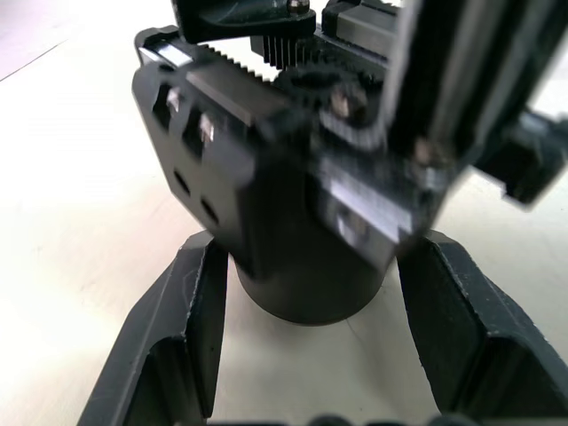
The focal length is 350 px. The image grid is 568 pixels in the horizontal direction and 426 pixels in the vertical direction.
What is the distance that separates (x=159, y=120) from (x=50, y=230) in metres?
0.086

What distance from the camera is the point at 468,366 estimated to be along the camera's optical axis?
62 mm

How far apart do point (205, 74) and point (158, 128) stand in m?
0.014

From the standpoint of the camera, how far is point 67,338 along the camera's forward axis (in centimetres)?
9.9

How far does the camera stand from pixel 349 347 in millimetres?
94

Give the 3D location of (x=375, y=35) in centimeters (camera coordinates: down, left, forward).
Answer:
(-3.6, -1.9, 7.2)

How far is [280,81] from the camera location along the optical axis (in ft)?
0.231

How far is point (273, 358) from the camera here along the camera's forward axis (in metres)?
0.093

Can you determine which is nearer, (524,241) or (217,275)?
(217,275)

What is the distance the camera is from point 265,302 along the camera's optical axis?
0.098m

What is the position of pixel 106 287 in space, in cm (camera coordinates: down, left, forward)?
(2.4, 5.5, 10.9)

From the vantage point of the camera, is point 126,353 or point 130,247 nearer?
point 126,353

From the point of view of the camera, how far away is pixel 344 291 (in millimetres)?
89

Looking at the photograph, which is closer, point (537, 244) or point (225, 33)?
point (225, 33)

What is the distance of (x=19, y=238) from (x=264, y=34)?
0.113m

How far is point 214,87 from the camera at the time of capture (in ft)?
0.210

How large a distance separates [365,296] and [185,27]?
0.260 ft

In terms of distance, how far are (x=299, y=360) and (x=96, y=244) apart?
0.261 feet

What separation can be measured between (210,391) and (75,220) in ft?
0.301

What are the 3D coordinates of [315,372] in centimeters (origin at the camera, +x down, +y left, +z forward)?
(4.2, -0.8, 9.1)

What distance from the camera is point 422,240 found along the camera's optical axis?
0.250 feet
